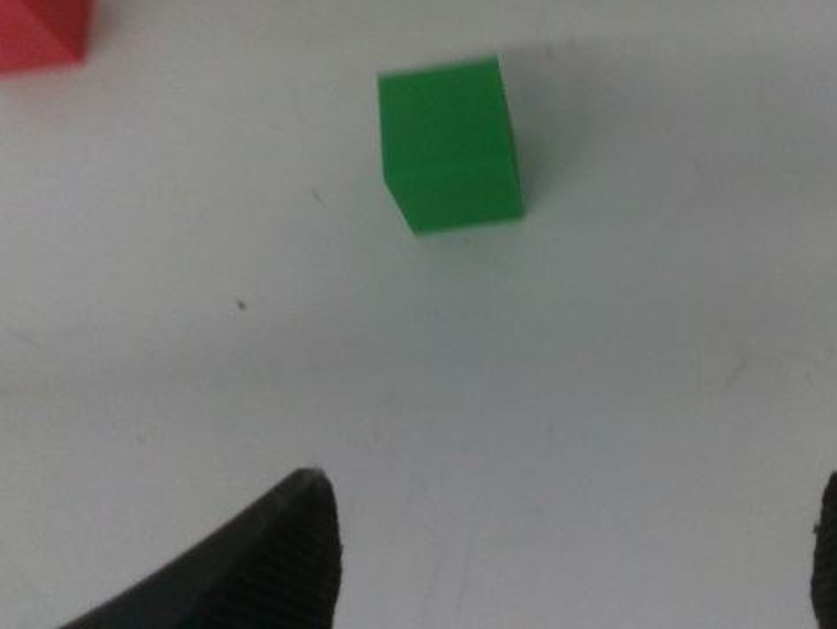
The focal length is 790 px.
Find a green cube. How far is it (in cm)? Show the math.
Location: (449, 146)
Edge pixels: (434, 67), (460, 226)
Size in the image = √((460 - 434)² + (226 - 67)²) = 161 px
Real size ≈ 6.7 cm
Depth = focal length × real size / size in the image = 790 × 6.7 / 161 = 32.9 cm
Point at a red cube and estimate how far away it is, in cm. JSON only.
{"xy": [32, 34], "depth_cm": 38.5}
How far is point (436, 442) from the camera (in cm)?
32.3
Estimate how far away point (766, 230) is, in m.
0.34
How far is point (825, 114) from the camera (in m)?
0.36
